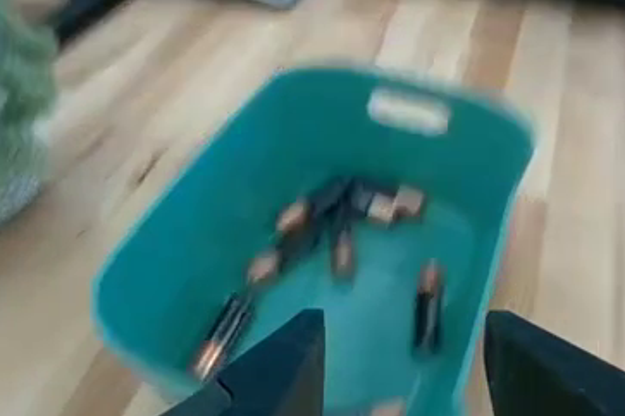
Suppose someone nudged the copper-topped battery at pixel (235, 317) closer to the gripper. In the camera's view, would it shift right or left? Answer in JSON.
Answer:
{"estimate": "right"}
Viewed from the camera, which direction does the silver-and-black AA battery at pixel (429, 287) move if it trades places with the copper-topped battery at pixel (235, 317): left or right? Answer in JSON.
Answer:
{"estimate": "left"}
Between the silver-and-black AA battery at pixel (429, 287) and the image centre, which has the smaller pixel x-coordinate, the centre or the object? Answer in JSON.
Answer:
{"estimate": "the centre"}
